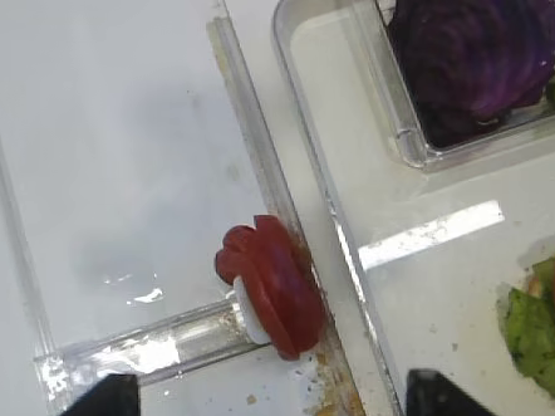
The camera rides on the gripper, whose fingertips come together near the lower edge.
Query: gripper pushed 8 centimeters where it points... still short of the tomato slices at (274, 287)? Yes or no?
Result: Yes
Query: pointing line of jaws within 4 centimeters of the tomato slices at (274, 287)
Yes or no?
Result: No
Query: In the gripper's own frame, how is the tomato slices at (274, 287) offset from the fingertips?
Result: 0.4 centimeters to the right, then 5.6 centimeters down, then 19.8 centimeters forward
